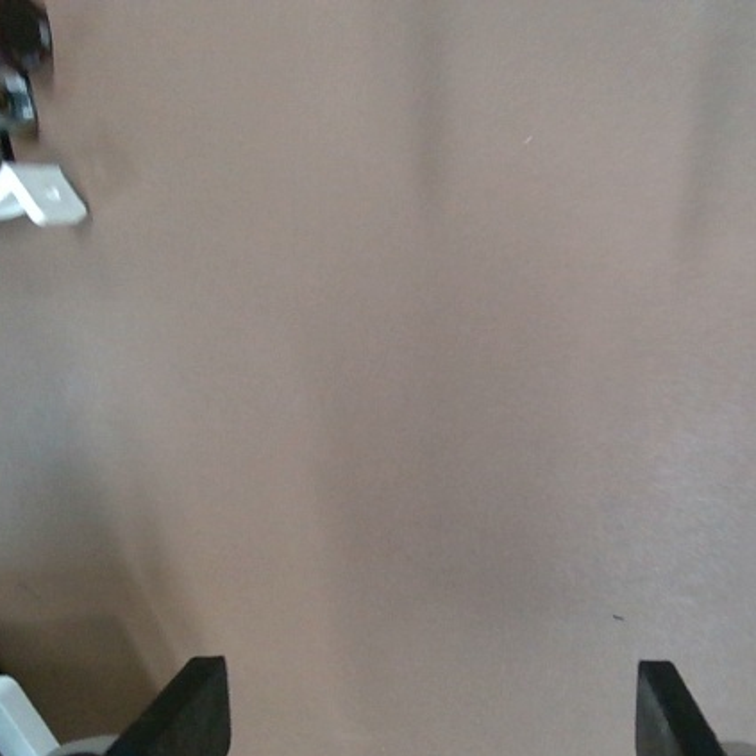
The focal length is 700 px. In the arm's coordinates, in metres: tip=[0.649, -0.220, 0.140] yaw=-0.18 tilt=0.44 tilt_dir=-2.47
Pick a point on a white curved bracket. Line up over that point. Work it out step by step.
White curved bracket: at (4, 195)
Going straight down, the gripper lands at: (552, 450)
Gap right in the image ≈ -0.238 m
Gap up in the image ≈ 0.102 m
Image right, in the arm's axes = (cos(yaw), sin(yaw)) = (cos(-0.18), sin(-0.18)) = (0.984, -0.179)
Image up, in the arm's axes = (-sin(yaw), cos(yaw)) = (0.179, 0.984)
Move = gap right · image right + gap up · image up = -0.238 · (0.984, -0.179) + 0.102 · (0.179, 0.984) = (-0.216, 0.143) m
Target = tip + move = (0.649, -0.220) + (-0.216, 0.143) = (0.433, -0.077) m
Distance to move = √((-0.216)² + 0.143²) = 0.259 m
Lined up before moving (within 0.02 m)? 0.259 ≥ 0.02, so no
